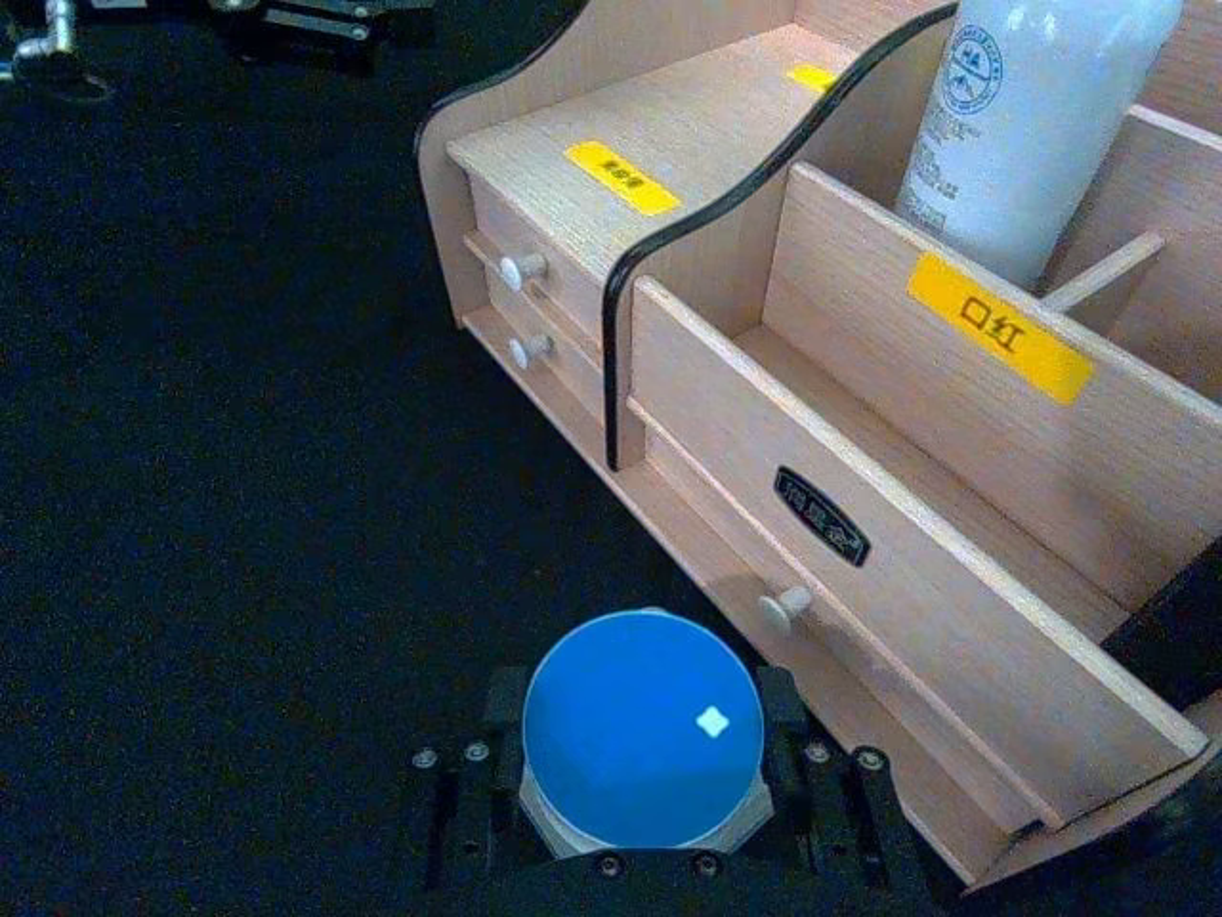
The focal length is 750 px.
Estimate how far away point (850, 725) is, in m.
0.21
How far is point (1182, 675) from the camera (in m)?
0.16
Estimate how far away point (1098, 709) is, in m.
0.14
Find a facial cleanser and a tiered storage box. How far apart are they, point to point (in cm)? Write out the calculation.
Facial cleanser: pixel (1032, 115), depth ≈ 16.8 cm
Tiered storage box: pixel (917, 554), depth ≈ 16.1 cm
Gap in the image plane ≈ 10.3 cm
Depth gap = 16.8 − 16.1 = 0.7 cm
Straight-line distance = √(gap in the image plane² + depth gap²) = √(10.3² + 0.7²) = 10.3 cm
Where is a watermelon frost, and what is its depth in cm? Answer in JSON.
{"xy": [640, 730], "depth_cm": 15.1}
